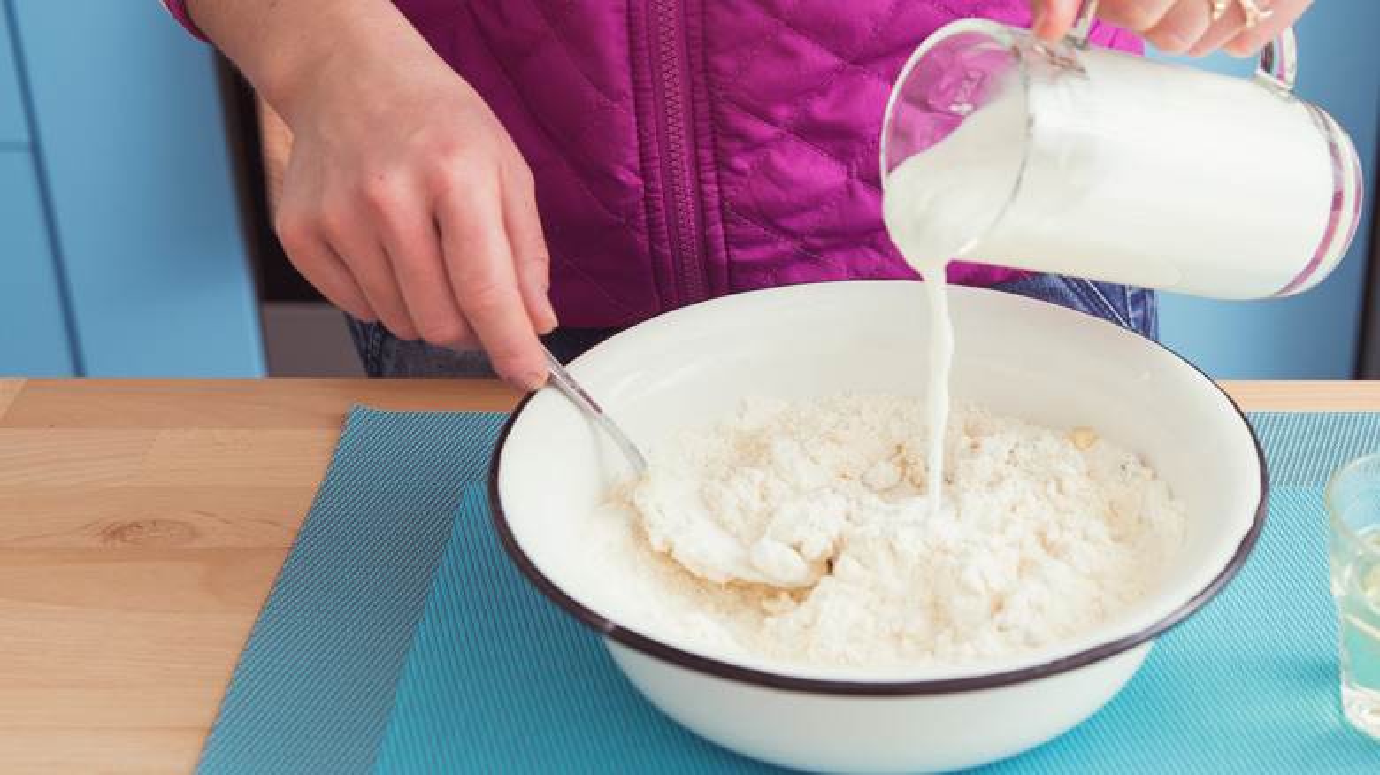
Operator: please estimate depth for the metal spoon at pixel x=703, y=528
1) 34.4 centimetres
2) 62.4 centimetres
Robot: 2
